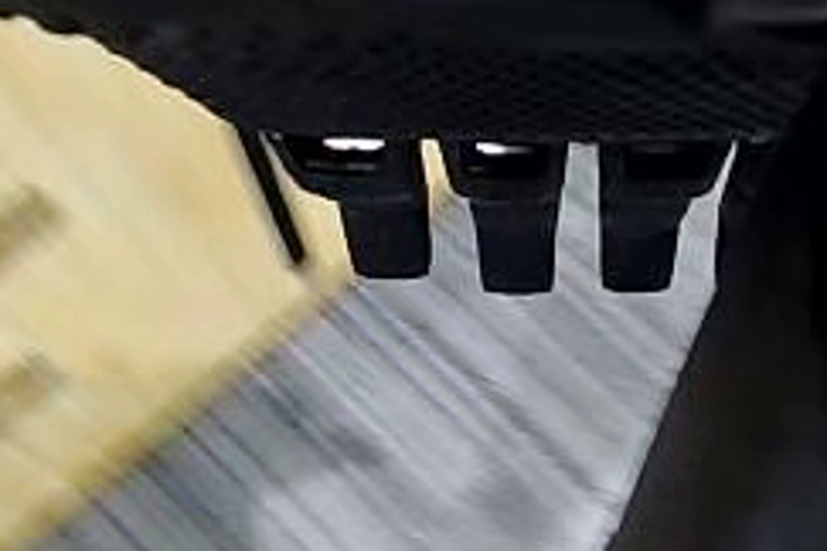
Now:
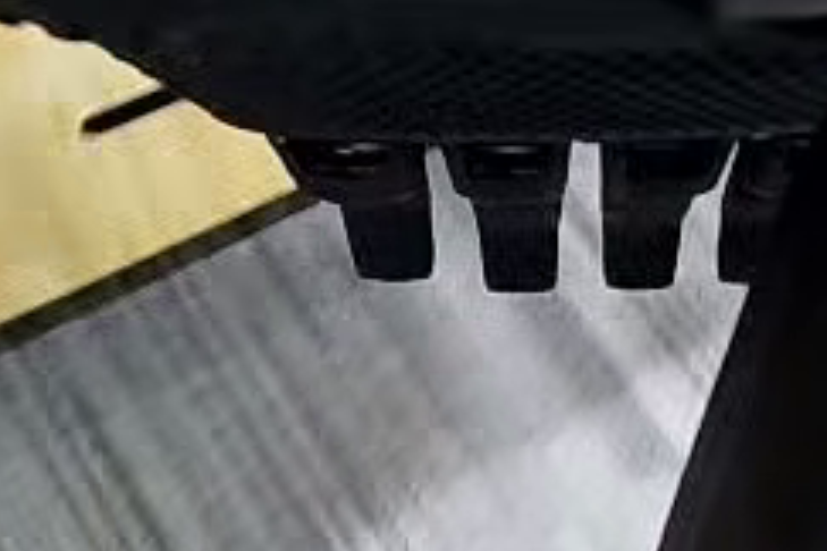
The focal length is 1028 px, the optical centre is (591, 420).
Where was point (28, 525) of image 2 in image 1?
[374, 463]
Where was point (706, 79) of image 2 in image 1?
on the gripper
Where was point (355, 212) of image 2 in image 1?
on the gripper
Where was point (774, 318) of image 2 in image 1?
on the gripper
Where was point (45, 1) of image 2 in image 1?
on the gripper
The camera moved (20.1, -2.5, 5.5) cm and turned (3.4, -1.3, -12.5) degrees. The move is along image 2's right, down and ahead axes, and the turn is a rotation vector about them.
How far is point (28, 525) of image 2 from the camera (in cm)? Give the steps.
In image 1: (374, 463)
Lens distortion: small
Without the rotation = (374, 463) rotated by (-3.4, 1.3, 12.5) degrees = (387, 478)
Shift in x = 387 - 28 = 359 px
Pixels from centre = 387 - 591 = -204 px
Depth = (focal length * move right - pixels from centre * move ahead) / shift = (1028 * 20.1 - (-204) * 5.5) / 359 = (20662.8 - (-1122)) / 359 = 21784.8 / 359 = 60.7 cm
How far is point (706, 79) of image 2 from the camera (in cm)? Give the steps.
In image 1: it moves with the camera, so can't triangulate
Estimated depth ~ 6.9 cm
